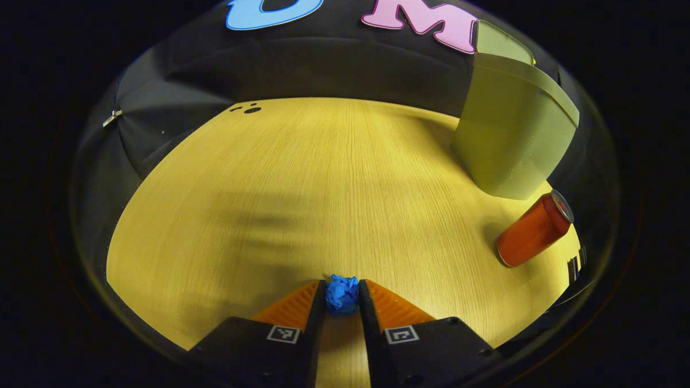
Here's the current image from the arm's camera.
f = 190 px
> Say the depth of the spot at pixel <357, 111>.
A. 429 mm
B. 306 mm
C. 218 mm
A. 429 mm
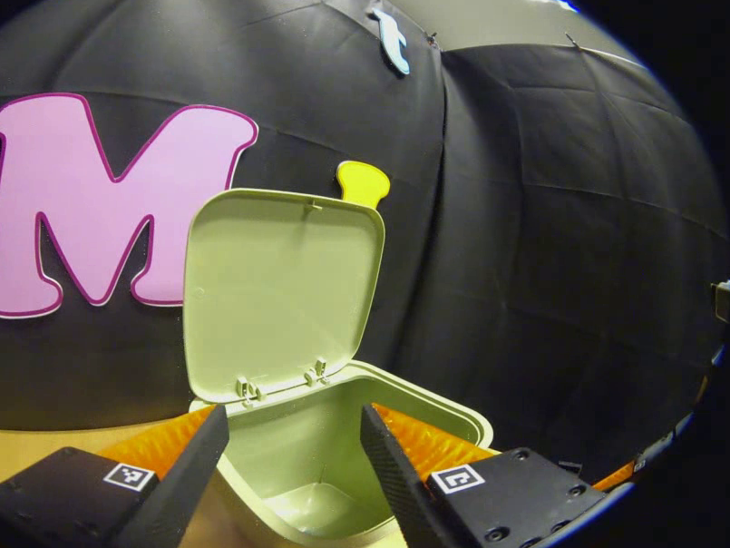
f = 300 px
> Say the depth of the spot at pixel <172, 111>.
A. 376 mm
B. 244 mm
B. 244 mm
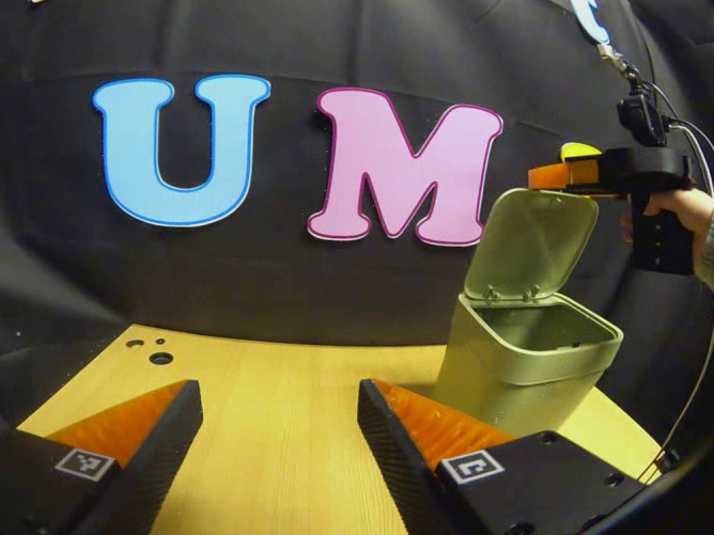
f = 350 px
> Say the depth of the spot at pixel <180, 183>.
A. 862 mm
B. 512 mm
B. 512 mm
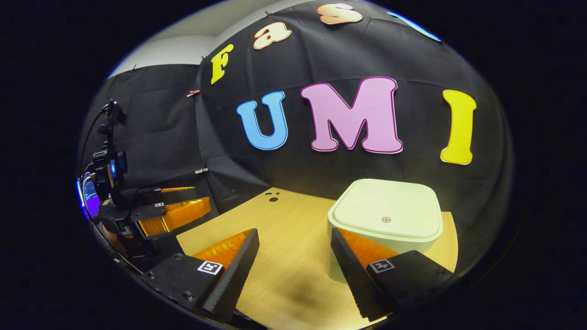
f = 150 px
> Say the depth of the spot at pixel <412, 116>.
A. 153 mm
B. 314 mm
B. 314 mm
